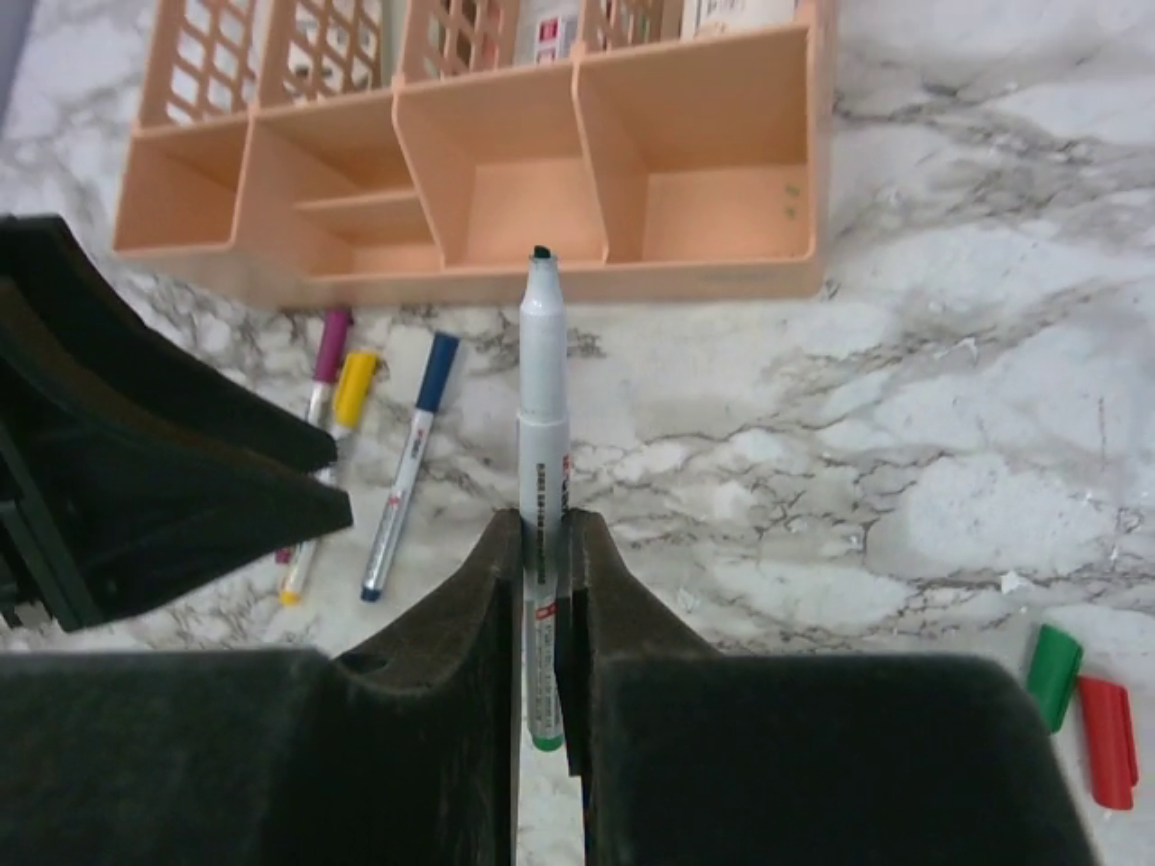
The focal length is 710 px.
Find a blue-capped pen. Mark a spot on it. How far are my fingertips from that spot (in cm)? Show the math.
Where the fingertips would meet: at (548, 523), depth ~ 14.9 cm
Blue-capped pen: at (439, 365), depth ~ 35.5 cm
Forward = object depth - fingertip depth = 35.5 - 14.9 = 20.6 cm
Right of the fingertips ~ -6.4 cm
Down from the fingertips ~ -5.4 cm
Distance = sqrt(forward**2 + right**2 + down**2) = sqrt(20.6**2 + (-6.4)**2 + (-5.4)**2) = 22.2 cm
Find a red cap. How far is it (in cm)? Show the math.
Pixel: (1105, 699)
Opposite edges: (1101, 679), (1119, 808)
Size in pixels = sqrt((1119 - 1101)**2 + (808 - 679)**2) = 130 px
Real size ~ 4.1 cm
Distance from the camera = focal length * real size / size in pixels = 710 * 4.1 / 130 = 22.4 cm
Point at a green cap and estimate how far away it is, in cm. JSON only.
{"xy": [1056, 659], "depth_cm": 24.3}
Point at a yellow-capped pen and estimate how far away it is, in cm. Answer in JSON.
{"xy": [358, 368], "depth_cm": 37.4}
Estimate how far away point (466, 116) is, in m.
0.30
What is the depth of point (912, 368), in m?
0.28
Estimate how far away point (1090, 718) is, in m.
0.24
